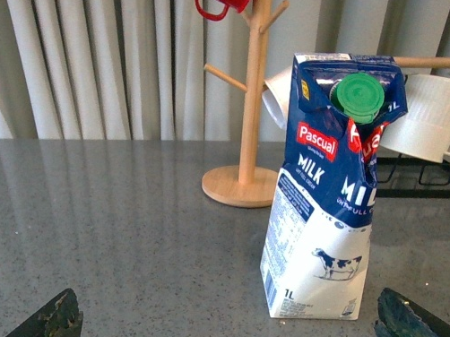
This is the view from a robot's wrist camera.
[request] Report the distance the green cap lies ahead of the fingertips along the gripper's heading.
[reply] 0.155m
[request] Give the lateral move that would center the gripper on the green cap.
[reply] right: 0.097m
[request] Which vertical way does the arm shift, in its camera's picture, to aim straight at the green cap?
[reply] up
